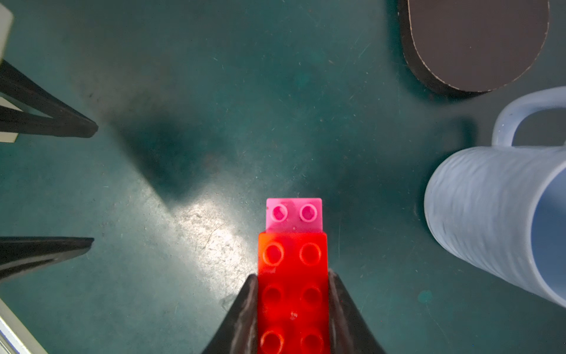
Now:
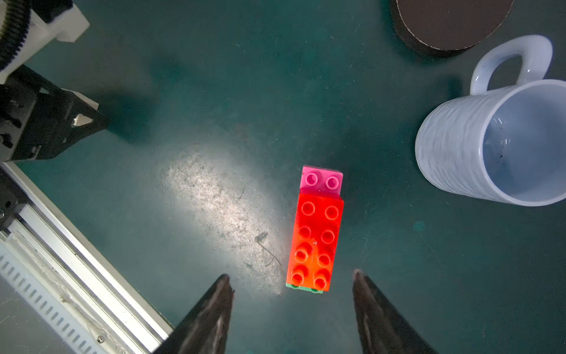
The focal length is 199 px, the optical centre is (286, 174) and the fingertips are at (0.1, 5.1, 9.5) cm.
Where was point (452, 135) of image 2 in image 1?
[481, 200]
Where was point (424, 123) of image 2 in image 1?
[436, 173]
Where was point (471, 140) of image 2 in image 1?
[512, 216]
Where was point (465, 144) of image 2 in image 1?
[503, 218]
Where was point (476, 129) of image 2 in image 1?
[521, 203]
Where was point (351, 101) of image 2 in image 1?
[350, 138]
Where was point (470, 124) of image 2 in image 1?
[510, 193]
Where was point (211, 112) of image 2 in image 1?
[174, 138]
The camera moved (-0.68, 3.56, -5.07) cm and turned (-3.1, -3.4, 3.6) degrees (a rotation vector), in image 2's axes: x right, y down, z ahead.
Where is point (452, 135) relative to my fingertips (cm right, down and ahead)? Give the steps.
Same point in image 1: (481, 200)
Lens distortion: small
Corrected for the turn = (481, 200) rotated by (3.1, 3.4, -3.6) degrees = (506, 177)
Parallax in x = 506 − 452 = 54 px
Pixels from centre = 506 − 286 = 220 px
Depth = (focal length × move right − pixels from centre × move ahead) / parallax = (199 × (-0.68) − 220 × (-5.07)) / 54 = (-135.32 − (-1115.4)) / 54 = 980.08 / 54 = 18.1 cm
Right of the camera ≈ 15.2 cm
Down from the camera ≈ -3.3 cm
Offset = (right, down, depth) − fingertips = (15.2, -3.3, 18.1) − (0.1, 5.1, 9.5) = (15.1, -8.4, 8.6) cm
Between the fingers? no
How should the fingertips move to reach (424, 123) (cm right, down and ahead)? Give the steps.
Same point in image 1: (436, 173)
Lens distortion: small
Corrected for the turn = (436, 173) rotated by (3.1, 3.4, -3.6) degrees = (455, 152)
Parallax in x = 455 − 424 = 31 px
Pixels from centre = 455 − 286 = 169 px
Depth = (focal length × move right − pixels from centre × move ahead) / parallax = (199 × (-0.68) − 169 × (-5.07)) / 31 = (-135.32 − (-856.83)) / 31 = 721.51 / 31 = 23.3 cm
Right of the camera ≈ 16.2 cm
Down from the camera ≈ -5.6 cm
Offset = (right, down, depth) − fingertips = (16.2, -5.6, 23.3) − (0.1, 5.1, 9.5) = (16.1, -10.7, 13.8) cm
Between the fingers? no
